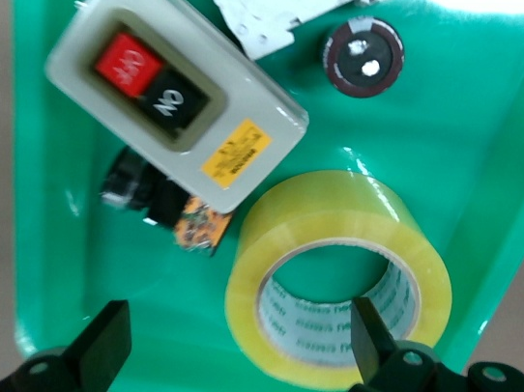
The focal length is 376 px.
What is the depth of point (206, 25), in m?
0.146
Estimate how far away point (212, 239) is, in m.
0.195
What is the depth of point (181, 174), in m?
0.155
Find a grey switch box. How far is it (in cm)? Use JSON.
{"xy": [176, 112], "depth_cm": 14.6}
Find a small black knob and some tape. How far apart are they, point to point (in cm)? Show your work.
Small black knob: at (363, 55), depth ≈ 14.1 cm
Tape: at (341, 267), depth ≈ 22.8 cm
Gap in the image plane ≈ 10.4 cm
Depth gap = 22.8 - 14.1 = 8.7 cm
Distance = √(gap in the image plane² + depth gap²) = √(10.4² + 8.7²) = 13.6 cm
